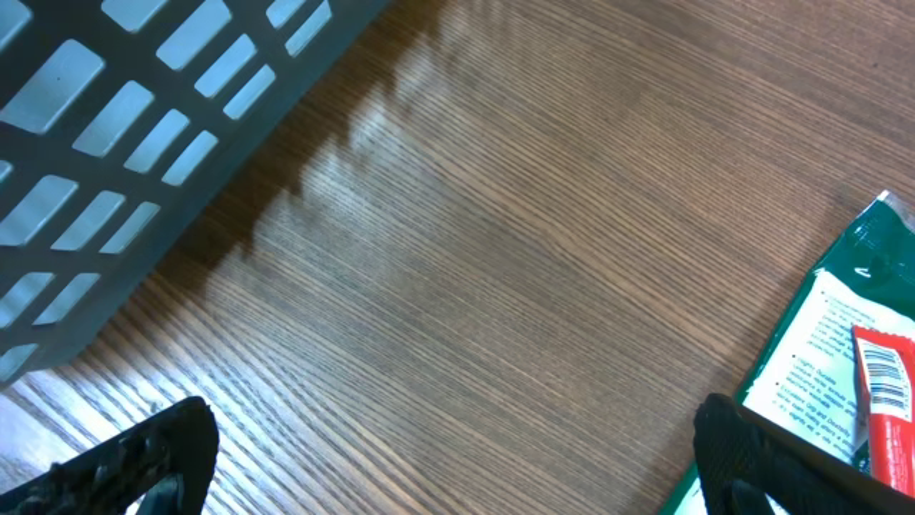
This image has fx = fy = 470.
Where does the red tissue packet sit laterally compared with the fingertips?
Right by 18.6 cm
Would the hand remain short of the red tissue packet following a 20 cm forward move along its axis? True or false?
False
